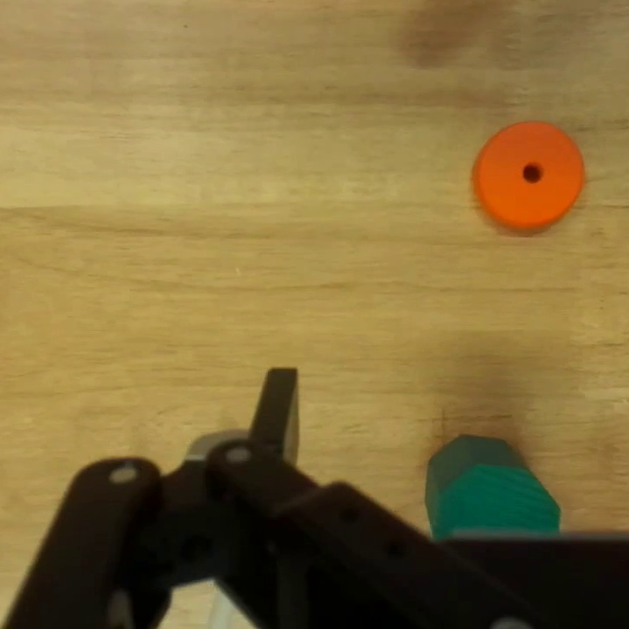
**Could a parallel gripper set to 60 mm close around the orange disc at x=530, y=158? Answer in JSON.**
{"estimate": true}

**Which is the far one, the orange disc at x=530, y=158 or the eight-sided green block? Answer in JSON.**
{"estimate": "orange disc"}

